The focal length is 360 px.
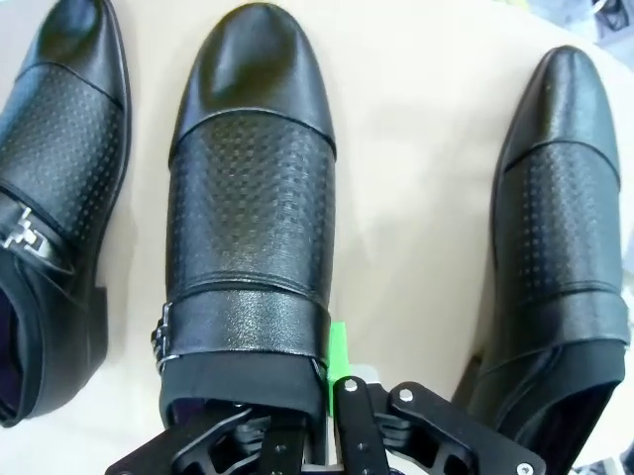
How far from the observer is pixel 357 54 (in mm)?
174

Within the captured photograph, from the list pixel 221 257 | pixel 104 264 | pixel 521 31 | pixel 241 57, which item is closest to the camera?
pixel 221 257

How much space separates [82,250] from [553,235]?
9.38 inches

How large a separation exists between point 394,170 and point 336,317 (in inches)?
3.51

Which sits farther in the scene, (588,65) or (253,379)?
(588,65)

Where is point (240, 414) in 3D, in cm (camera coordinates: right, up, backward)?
(-2.1, -4.6, -8.9)

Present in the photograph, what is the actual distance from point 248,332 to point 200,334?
15 millimetres

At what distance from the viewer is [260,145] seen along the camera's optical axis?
12.3 centimetres

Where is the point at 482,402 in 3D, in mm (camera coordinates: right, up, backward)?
(81, -77, -151)

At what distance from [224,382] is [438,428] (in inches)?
2.36

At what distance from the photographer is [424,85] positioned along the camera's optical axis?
0.578 feet

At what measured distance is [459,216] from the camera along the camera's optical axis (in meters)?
0.190

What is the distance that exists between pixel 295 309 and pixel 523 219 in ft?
0.386

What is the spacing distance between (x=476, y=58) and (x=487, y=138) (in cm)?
4.7

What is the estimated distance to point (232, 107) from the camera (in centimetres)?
12.8

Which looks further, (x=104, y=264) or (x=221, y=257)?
(x=104, y=264)

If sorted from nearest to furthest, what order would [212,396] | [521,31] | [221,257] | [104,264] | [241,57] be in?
[212,396] < [221,257] < [241,57] < [521,31] < [104,264]

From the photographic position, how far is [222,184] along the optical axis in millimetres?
119

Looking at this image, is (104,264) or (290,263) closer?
(290,263)

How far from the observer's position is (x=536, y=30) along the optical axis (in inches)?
6.42

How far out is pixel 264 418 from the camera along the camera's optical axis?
0.092 m

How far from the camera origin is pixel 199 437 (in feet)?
0.264

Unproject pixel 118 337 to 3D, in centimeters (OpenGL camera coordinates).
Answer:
(-13.7, -6.4, -21.7)
